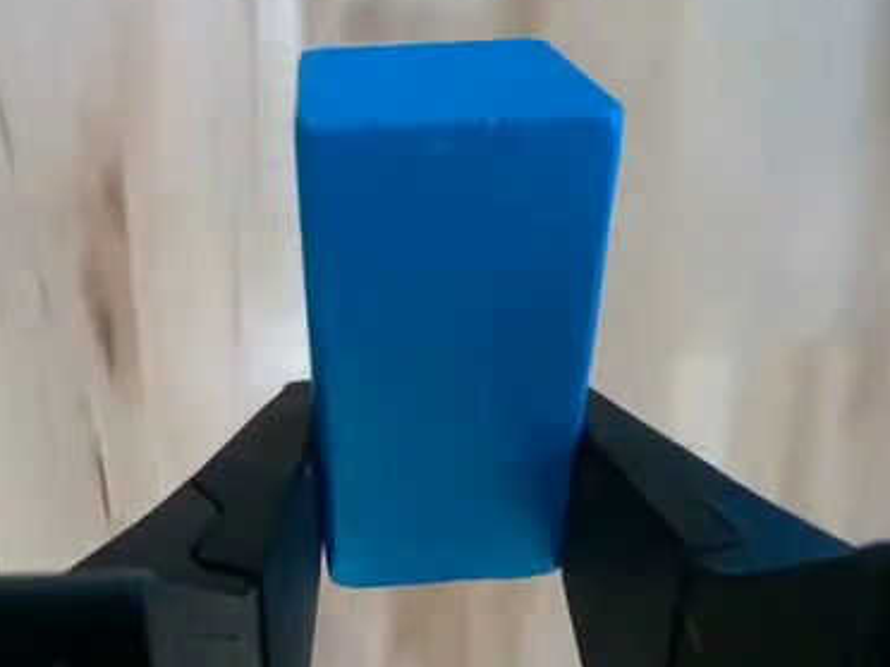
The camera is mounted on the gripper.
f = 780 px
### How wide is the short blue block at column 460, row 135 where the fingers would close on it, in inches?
roughly 1.1 in

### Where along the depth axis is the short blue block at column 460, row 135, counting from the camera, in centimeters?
It's roughly 6.9 cm from the lens.

